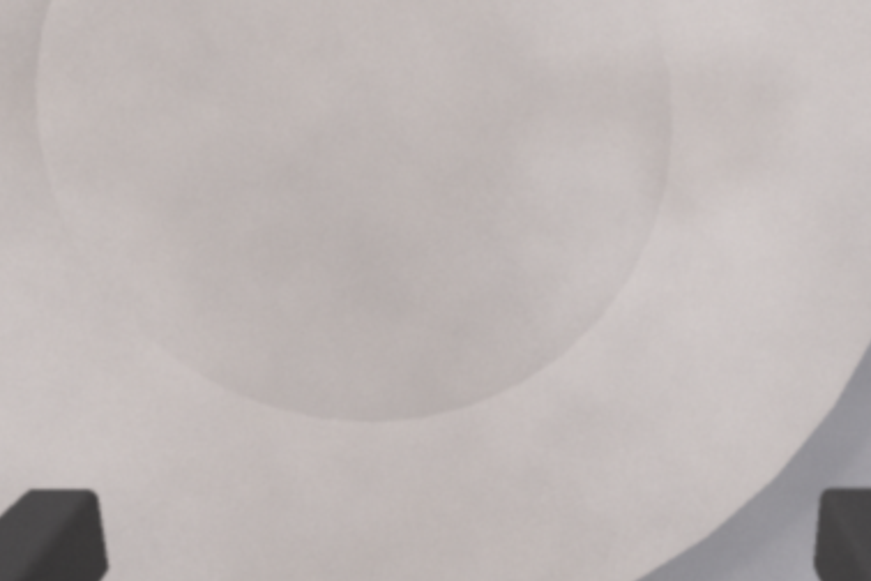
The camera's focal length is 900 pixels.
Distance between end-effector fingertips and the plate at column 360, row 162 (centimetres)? 9.4 cm.
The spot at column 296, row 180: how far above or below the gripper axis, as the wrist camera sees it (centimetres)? Up: 2.7 cm.
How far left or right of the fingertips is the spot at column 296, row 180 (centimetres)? Left: 4.2 cm.
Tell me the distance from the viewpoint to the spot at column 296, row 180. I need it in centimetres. 19.4 cm.
